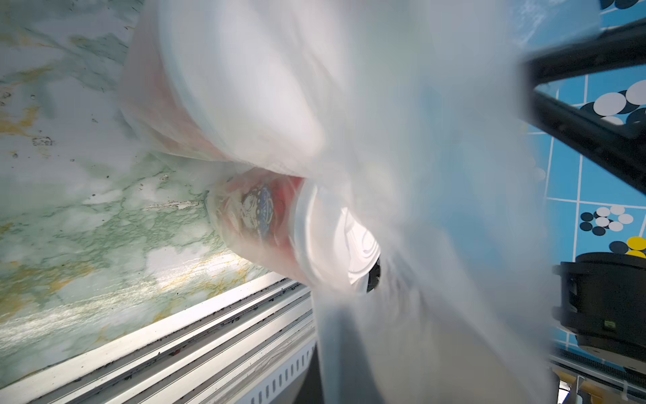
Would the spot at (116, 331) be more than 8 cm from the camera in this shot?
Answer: yes
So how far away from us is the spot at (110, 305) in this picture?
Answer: The depth is 19.6 cm.
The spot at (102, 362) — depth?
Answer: Depth: 19.5 cm.
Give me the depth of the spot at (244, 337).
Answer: Around 29.6 cm.
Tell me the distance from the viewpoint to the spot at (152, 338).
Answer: The camera is 22.1 cm from the spot at (152, 338).
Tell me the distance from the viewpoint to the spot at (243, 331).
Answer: It's about 29.5 cm away.
